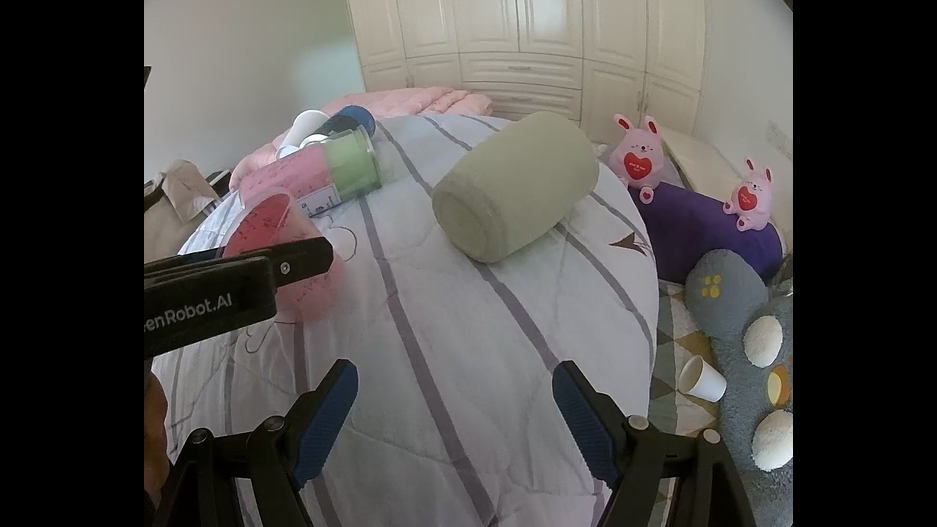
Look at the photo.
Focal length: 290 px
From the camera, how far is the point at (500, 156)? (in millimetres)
166 millimetres
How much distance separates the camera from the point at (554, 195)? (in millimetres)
168 millimetres
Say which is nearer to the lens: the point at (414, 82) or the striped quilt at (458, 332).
the striped quilt at (458, 332)
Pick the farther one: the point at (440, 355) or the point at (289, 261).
the point at (440, 355)
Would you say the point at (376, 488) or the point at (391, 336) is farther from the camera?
the point at (391, 336)
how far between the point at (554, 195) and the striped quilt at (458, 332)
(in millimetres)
98 millimetres
